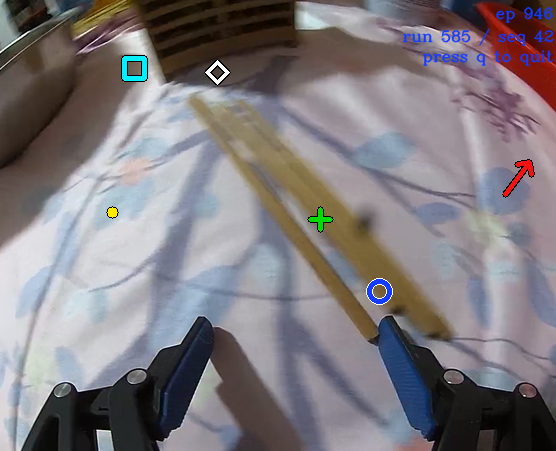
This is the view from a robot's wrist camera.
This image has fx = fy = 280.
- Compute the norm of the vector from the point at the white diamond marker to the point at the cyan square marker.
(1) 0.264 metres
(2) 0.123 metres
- (2) 0.123 metres
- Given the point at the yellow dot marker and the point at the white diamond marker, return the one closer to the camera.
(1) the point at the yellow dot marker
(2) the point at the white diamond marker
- (1) the point at the yellow dot marker
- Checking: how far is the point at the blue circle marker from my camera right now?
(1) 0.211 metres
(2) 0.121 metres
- (2) 0.121 metres
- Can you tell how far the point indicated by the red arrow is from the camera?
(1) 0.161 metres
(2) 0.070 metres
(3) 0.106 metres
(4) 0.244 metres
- (1) 0.161 metres
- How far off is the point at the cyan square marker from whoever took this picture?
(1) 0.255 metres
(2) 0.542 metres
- (1) 0.255 metres
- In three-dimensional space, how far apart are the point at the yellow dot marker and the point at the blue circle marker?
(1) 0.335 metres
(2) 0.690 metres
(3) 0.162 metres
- (3) 0.162 metres
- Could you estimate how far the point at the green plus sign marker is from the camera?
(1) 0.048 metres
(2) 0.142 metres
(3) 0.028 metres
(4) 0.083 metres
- (2) 0.142 metres
